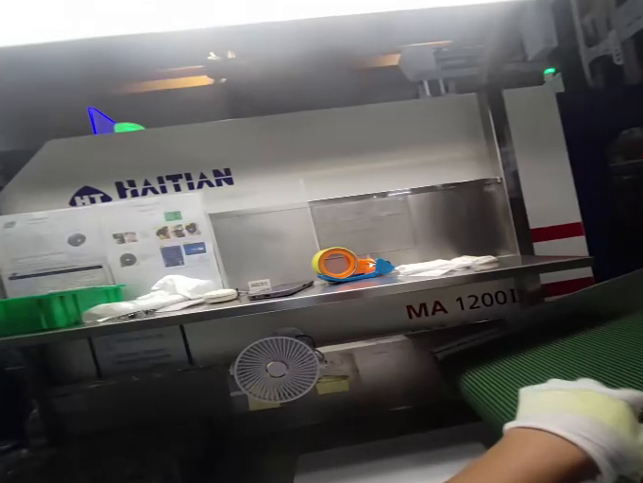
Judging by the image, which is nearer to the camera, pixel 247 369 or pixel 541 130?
pixel 247 369

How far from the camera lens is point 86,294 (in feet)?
1.858

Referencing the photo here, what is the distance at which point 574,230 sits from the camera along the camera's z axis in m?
0.717

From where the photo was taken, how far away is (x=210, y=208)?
67.9 cm

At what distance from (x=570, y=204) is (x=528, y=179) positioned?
184 mm

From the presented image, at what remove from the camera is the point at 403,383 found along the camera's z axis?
61.8 cm

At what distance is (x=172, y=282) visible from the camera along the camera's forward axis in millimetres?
617

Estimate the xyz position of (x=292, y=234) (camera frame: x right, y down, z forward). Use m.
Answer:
(-0.061, -0.017, 0.663)

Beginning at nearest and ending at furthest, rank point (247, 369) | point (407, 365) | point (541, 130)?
point (247, 369)
point (407, 365)
point (541, 130)

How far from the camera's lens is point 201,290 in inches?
23.36

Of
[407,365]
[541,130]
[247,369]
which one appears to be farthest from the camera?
[541,130]

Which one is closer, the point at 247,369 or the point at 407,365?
the point at 247,369

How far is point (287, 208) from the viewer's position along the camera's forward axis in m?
0.672

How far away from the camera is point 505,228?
653 mm

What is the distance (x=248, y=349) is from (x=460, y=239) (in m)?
0.545

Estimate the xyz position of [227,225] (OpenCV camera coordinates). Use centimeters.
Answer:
(-20.3, -4.4, 67.5)

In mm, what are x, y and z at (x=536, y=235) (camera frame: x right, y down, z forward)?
(505, -18, 661)

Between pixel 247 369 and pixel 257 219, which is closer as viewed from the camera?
pixel 247 369

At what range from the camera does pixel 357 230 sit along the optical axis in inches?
26.11

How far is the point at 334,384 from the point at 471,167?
73.2 cm

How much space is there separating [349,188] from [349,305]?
0.374m

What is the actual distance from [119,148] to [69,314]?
507mm

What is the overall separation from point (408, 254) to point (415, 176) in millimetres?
237
